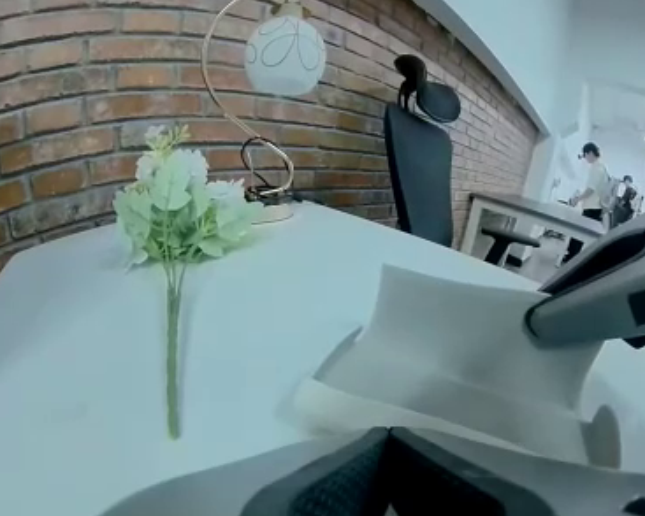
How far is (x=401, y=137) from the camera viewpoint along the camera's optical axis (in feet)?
2.168

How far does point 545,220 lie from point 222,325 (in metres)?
1.526

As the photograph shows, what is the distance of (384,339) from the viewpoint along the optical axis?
6.44 inches

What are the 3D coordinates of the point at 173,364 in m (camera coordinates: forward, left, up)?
(0.149, 0.093, -0.060)

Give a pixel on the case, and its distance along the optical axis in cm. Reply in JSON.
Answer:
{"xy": [480, 346], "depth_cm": 13.1}

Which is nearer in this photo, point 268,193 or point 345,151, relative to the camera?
point 268,193

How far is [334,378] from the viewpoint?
14.7 centimetres

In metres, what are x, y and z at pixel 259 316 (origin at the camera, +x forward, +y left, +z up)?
(0.208, 0.051, -0.045)

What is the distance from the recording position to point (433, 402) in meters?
0.123

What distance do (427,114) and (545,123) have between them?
75.06 inches

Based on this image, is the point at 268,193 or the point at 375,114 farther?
the point at 375,114

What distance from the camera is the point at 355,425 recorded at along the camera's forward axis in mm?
116

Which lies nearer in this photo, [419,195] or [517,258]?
[419,195]

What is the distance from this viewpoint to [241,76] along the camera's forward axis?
1.913ft

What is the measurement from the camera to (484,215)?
1.482m

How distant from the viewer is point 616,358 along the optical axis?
0.140 m

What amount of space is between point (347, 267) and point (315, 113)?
604mm

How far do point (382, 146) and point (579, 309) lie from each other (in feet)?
3.047
